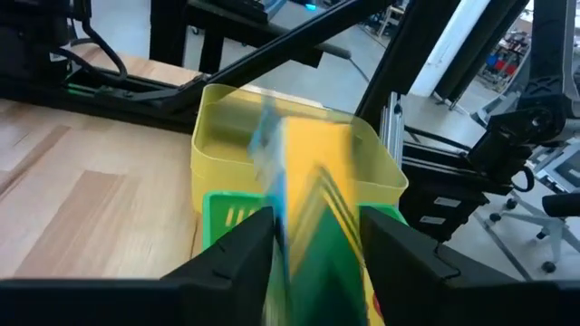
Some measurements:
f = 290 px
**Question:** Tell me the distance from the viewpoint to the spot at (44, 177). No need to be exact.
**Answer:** 22 centimetres

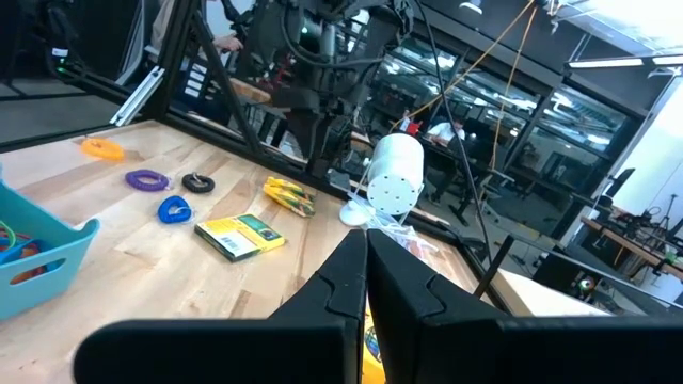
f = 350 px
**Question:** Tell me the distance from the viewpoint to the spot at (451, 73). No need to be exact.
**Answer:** 398 centimetres

